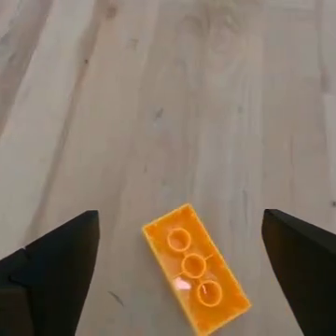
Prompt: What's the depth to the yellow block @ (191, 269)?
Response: around 16.6cm

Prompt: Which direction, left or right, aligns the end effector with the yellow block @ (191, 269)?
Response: right

